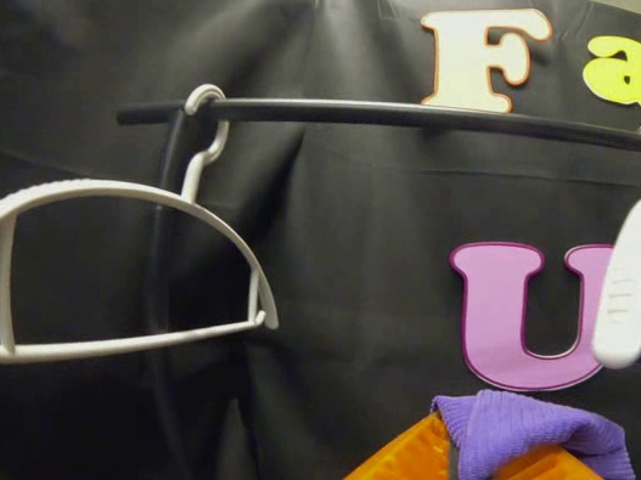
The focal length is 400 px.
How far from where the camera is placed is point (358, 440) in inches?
21.58

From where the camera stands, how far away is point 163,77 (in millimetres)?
398

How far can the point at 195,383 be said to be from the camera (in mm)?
495

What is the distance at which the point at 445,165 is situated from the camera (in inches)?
24.48

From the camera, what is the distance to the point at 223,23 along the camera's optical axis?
0.48 meters

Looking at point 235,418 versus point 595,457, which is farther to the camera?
point 235,418

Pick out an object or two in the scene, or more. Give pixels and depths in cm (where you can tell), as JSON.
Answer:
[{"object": "purple garment", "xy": [529, 432], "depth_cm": 9.2}, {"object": "black rail", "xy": [470, 119], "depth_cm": 23.9}, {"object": "end hanger", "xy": [93, 266]}]

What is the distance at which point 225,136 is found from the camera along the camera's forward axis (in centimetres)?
28.3

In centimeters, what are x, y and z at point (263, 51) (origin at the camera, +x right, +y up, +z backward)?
(-12.2, 34.2, -57.9)

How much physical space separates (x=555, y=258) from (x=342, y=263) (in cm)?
35.0

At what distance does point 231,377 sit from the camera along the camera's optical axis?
0.56 metres

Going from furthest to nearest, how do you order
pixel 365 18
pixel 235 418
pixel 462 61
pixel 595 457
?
1. pixel 365 18
2. pixel 462 61
3. pixel 235 418
4. pixel 595 457

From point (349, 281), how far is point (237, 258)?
17.8cm

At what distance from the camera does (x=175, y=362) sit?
1.528 ft

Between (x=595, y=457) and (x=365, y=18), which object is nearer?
(x=595, y=457)

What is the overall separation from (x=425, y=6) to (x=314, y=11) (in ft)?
0.84

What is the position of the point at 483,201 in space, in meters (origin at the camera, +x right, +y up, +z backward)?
(0.266, 0.073, -0.595)

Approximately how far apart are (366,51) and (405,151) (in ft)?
0.95
